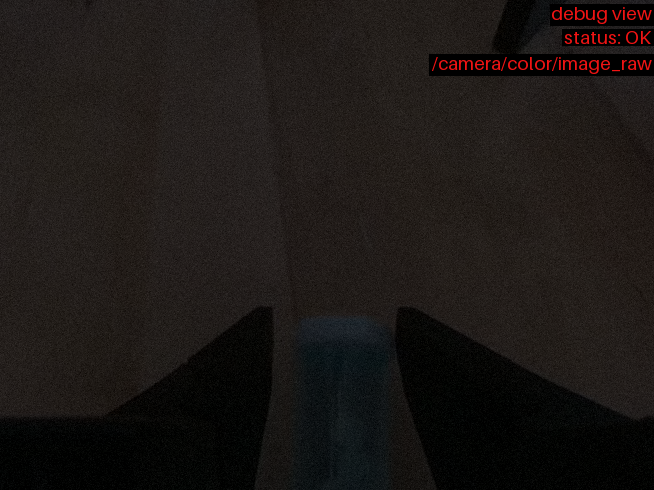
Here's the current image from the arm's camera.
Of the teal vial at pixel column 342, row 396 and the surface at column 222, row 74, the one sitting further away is the surface at column 222, row 74.
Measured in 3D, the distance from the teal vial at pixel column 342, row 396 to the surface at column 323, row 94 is 129 millimetres.
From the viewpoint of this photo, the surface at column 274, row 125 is 178 millimetres away.
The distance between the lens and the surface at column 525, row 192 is 159 millimetres.
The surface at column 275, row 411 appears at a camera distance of 118 millimetres.
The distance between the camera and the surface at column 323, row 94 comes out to 188 millimetres.
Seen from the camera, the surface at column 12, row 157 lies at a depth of 169 millimetres.
